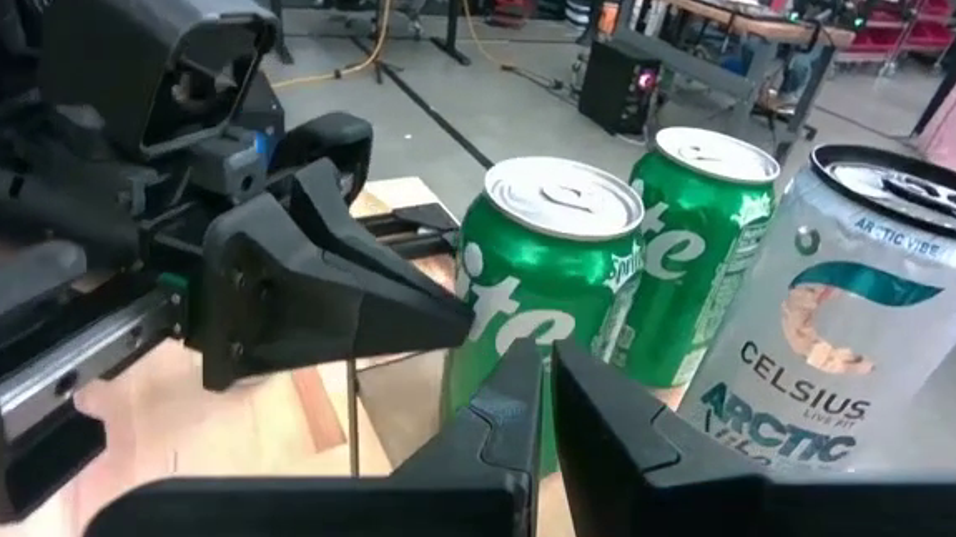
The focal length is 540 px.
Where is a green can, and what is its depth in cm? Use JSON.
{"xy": [551, 240], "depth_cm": 16.5}
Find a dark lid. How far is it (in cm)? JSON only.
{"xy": [898, 185], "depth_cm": 14.0}
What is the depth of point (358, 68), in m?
3.662
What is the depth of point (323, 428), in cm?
40.9
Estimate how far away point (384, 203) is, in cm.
68.9
